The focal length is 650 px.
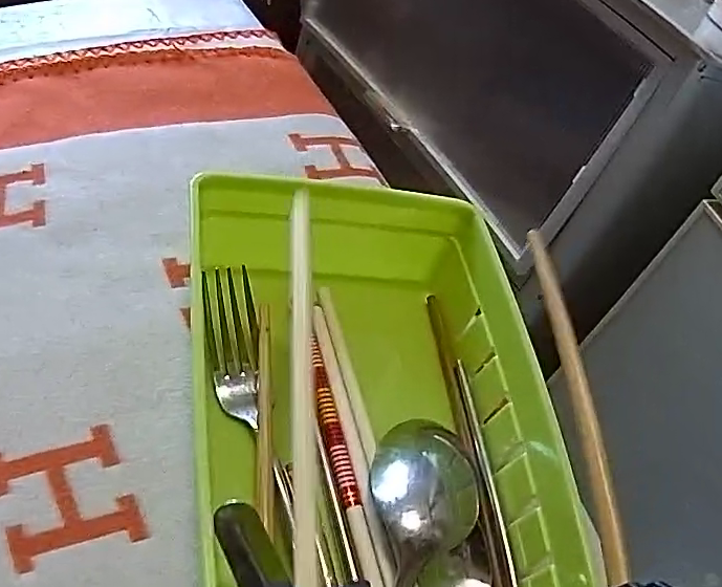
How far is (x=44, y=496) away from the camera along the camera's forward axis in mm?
182

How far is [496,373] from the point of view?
0.236m

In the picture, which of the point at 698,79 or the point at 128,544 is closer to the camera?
the point at 128,544

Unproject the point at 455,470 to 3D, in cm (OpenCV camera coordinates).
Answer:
(3.4, 6.1, 21.8)

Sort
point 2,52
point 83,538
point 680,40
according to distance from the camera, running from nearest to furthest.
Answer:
point 83,538 → point 2,52 → point 680,40

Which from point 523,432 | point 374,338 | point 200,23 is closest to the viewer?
point 523,432

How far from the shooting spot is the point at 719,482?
0.515 m

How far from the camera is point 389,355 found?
0.259 metres

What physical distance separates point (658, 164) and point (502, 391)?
424 millimetres

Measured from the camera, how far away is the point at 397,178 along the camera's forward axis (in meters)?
0.875

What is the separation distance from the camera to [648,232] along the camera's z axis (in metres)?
0.614

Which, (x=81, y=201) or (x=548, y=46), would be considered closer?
(x=81, y=201)

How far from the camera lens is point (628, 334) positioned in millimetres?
601

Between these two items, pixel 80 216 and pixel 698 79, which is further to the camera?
pixel 698 79

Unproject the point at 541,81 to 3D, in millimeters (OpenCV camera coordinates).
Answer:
(183, -223, 621)

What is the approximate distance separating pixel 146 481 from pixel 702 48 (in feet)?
1.661

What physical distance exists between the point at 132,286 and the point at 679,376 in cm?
49.9

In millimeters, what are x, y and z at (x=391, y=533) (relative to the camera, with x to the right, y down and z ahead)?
(10, 75, 194)

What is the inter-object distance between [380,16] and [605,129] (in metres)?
0.379

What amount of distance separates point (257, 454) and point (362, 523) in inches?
1.67

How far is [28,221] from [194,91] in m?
0.136

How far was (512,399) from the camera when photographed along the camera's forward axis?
0.224 m

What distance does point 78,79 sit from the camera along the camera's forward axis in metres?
0.336
